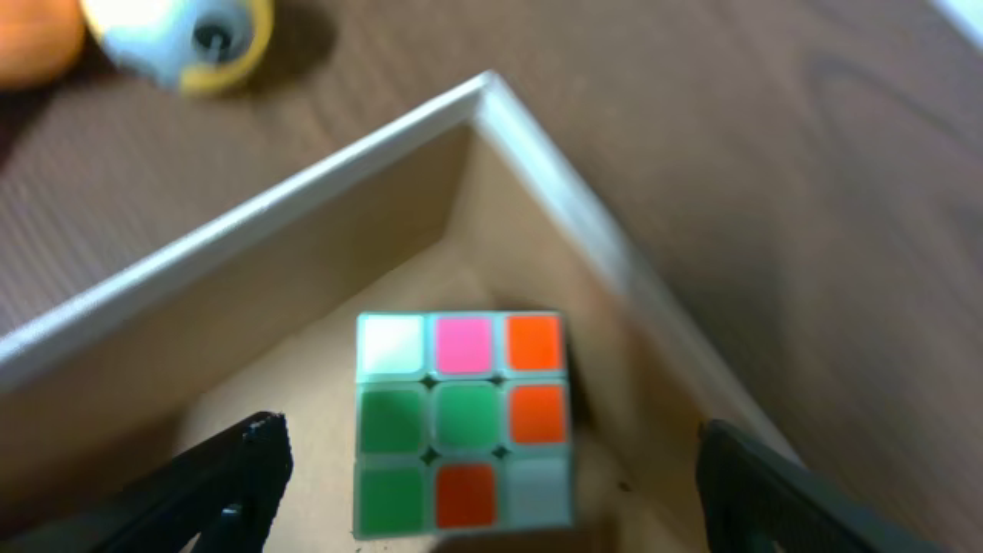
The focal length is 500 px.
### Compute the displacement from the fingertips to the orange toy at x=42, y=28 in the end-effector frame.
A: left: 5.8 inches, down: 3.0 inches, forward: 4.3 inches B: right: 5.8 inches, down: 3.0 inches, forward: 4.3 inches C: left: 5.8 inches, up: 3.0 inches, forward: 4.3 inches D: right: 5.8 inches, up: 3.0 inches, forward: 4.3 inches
C

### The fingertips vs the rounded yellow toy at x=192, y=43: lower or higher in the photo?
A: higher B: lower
B

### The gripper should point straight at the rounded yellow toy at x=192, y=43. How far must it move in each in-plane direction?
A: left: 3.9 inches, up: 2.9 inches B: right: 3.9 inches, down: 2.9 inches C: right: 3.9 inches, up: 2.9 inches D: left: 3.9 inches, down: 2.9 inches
A

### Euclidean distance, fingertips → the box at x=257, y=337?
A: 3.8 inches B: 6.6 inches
A

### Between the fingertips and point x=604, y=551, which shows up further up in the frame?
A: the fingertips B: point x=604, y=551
A

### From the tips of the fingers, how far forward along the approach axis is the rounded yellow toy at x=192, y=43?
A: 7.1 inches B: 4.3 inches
B

